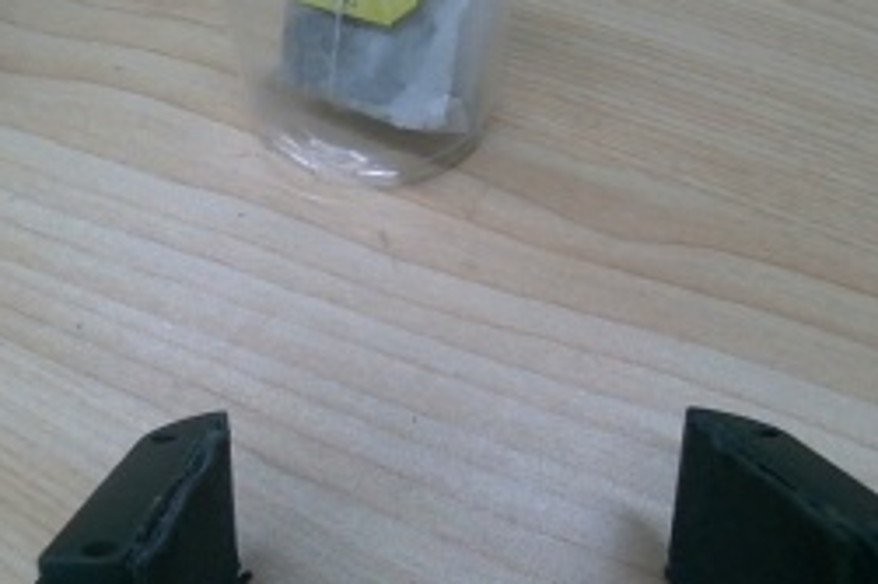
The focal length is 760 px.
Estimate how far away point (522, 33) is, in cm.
16.8
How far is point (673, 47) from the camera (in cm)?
16.6
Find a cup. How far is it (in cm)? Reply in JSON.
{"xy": [383, 75], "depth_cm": 13.8}
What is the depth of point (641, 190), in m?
0.14
